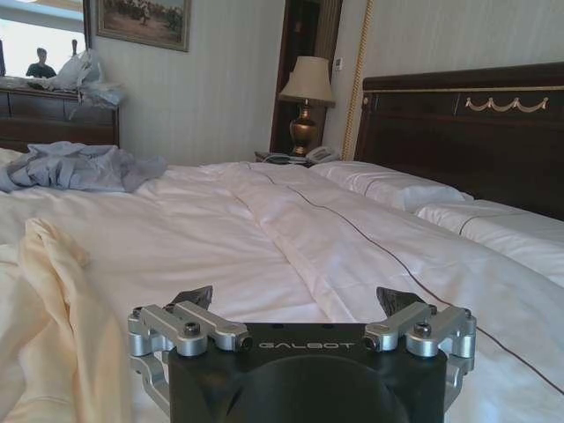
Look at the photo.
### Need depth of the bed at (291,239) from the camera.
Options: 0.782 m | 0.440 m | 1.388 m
0.782 m

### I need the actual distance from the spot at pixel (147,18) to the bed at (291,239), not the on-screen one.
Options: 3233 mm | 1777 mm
3233 mm

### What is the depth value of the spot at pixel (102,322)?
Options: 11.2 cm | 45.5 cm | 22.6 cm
45.5 cm

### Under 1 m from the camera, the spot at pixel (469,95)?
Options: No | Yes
No

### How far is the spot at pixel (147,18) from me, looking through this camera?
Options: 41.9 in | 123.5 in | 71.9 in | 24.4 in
123.5 in

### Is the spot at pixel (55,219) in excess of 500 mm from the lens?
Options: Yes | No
Yes

